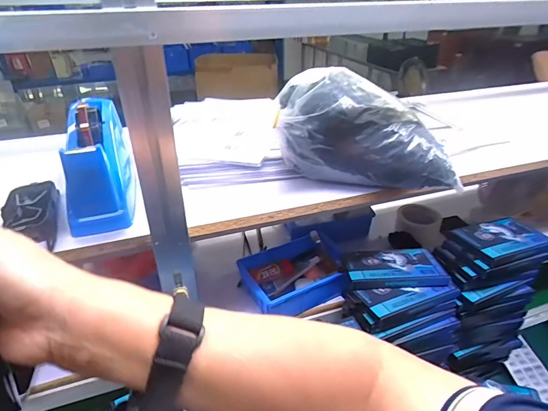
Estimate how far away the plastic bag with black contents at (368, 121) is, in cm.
49.1
